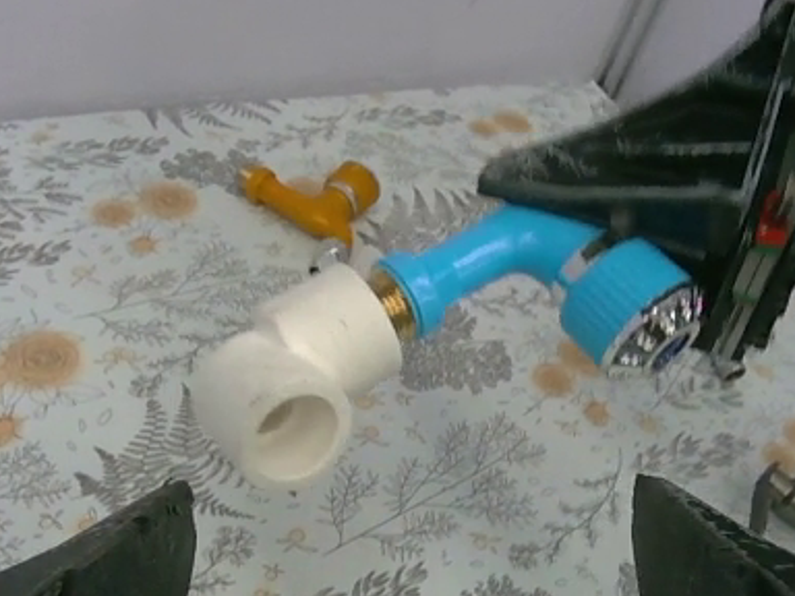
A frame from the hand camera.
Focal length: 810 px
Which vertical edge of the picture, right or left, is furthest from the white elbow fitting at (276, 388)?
Right
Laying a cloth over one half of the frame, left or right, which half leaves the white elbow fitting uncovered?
Right
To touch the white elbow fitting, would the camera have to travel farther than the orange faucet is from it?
No
